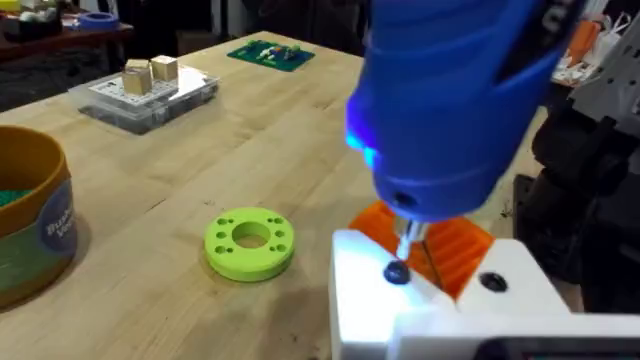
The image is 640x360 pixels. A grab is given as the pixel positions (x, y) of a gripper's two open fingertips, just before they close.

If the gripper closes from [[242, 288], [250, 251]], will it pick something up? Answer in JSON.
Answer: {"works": true}

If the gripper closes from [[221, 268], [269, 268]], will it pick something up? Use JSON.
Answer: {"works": false, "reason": "too_narrow"}

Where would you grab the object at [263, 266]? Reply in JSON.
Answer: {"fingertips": [[246, 246], [302, 232]]}

